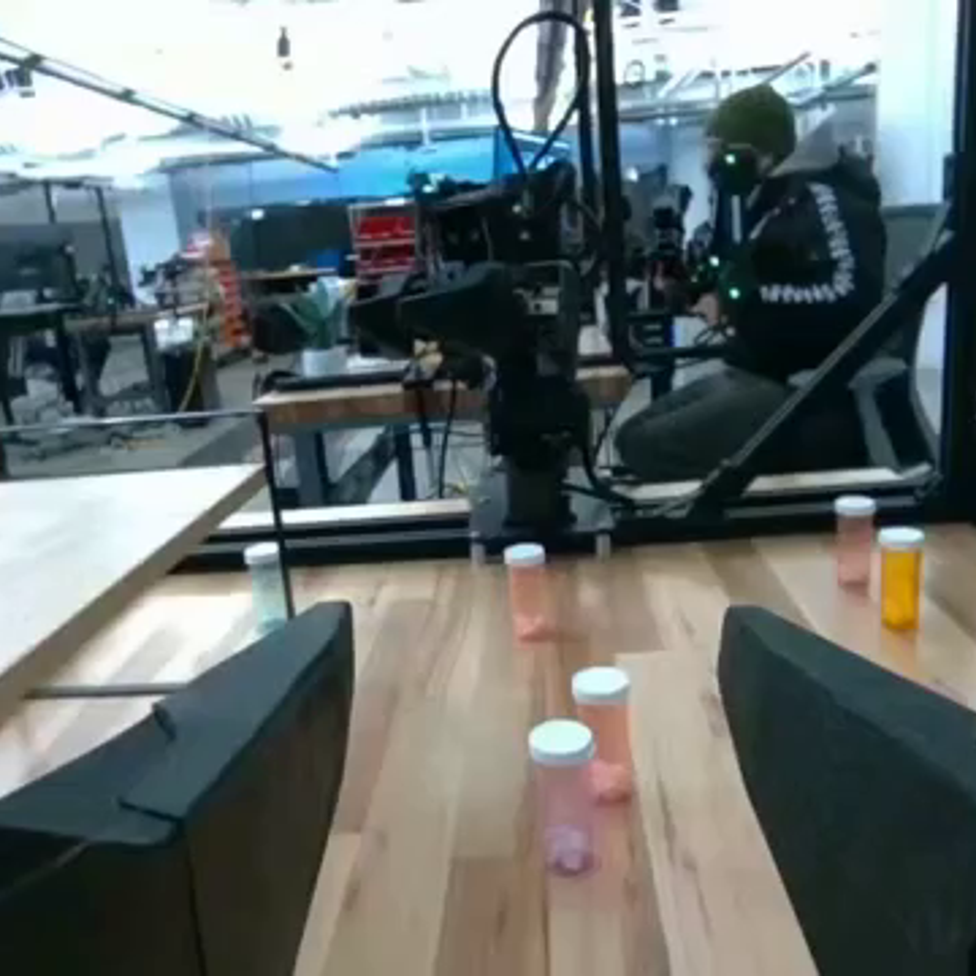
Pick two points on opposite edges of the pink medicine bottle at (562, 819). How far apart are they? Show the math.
True span ≈ 6.8 cm
Endpoints: (560, 719), (564, 874)
Apparent span = √((564 − 560)² + (874 − 719)²) = 155 px
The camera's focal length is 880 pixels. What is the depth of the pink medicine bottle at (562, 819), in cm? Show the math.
Distance from the camera = focal length × true span ÷ apparent span = 880 × 6.8 ÷ 155 = 38.6 cm
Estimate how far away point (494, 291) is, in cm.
59.3
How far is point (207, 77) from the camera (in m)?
4.266
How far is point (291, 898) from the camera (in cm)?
8.0
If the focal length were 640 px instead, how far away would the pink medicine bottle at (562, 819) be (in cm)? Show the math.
Distance from the camera = focal length × true span ÷ apparent span = 640 × 6.8 ÷ 155 = 28.1 cm
